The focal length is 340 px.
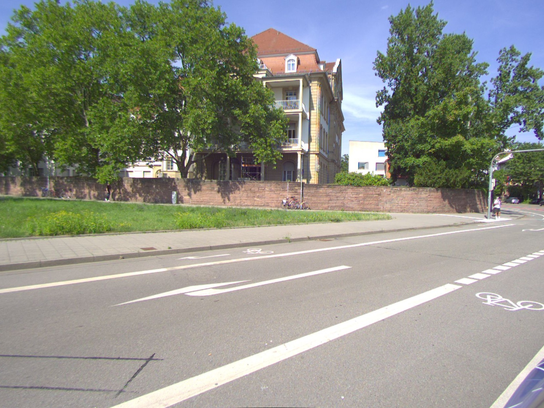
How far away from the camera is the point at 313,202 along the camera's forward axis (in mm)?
29030

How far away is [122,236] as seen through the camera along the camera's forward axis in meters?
10.4

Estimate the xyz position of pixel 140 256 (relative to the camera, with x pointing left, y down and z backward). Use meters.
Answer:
(3.25, 1.24, -8.38)

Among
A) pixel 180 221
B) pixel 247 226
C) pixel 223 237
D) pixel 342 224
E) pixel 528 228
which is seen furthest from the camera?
pixel 528 228

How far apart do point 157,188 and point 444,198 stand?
27148mm

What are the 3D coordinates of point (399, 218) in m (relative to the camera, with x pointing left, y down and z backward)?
(-8.17, 0.88, -21.59)

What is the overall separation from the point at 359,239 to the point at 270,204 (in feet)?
57.5

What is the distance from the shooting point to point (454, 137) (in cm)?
2833

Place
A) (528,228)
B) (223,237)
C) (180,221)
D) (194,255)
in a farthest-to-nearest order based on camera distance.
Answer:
(528,228) → (180,221) → (223,237) → (194,255)

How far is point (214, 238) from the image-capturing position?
1081 centimetres

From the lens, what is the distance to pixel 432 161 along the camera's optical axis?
101 feet

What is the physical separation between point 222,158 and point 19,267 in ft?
117

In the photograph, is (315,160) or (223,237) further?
(315,160)

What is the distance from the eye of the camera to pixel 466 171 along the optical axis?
98.3 ft

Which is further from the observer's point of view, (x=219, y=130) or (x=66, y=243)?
(x=219, y=130)

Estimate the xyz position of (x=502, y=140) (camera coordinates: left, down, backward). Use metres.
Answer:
(-21.54, -5.70, -31.35)

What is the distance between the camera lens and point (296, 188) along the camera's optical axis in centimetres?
2906

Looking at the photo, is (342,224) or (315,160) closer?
(342,224)

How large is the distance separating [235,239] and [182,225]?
8.91ft

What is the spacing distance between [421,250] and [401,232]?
5382mm

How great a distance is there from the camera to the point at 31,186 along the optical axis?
3985 cm

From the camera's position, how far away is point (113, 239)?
9941 millimetres

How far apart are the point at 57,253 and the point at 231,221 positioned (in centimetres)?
812
